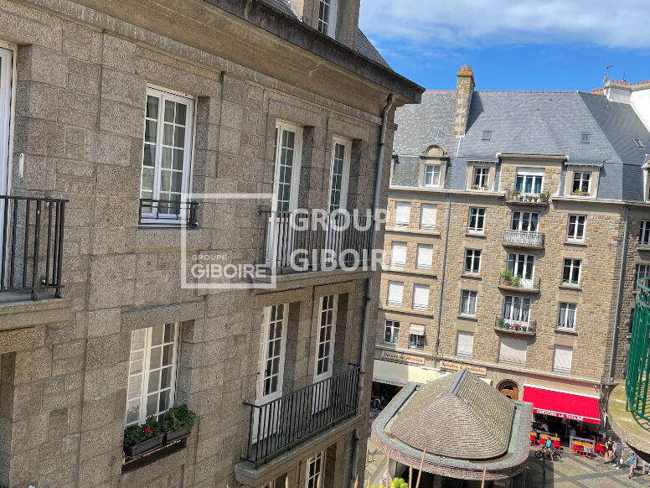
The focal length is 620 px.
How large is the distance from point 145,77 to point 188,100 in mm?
1061

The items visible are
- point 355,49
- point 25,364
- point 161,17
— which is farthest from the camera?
point 355,49

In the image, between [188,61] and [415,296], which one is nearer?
[188,61]

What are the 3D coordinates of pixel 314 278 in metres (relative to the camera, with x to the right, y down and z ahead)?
(-0.18, 0.58, 10.36)

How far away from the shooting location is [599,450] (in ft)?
100

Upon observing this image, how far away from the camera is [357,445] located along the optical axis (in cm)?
1302

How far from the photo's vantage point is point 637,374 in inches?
189

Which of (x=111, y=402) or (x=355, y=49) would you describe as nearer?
(x=111, y=402)

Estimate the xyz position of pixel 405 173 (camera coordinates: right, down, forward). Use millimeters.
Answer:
(4722, -4108, 36544)

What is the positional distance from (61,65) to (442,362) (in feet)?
103

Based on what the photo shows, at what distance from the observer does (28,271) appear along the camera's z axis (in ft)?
19.4

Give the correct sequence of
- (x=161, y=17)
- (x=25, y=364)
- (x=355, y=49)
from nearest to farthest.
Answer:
(x=25, y=364) < (x=161, y=17) < (x=355, y=49)

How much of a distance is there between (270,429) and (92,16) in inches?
262

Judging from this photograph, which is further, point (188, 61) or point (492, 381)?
point (492, 381)

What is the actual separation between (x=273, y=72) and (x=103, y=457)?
5726 millimetres

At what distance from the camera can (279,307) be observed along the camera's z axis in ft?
35.2

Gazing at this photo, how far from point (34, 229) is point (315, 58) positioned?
17.6ft

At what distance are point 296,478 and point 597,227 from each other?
2598 cm

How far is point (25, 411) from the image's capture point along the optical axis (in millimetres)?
5927

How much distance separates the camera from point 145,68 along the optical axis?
6976 mm

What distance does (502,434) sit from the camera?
676 inches

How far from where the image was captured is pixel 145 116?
7.28 meters

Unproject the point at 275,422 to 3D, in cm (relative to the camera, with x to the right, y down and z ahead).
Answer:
(-81, 289, 1004)
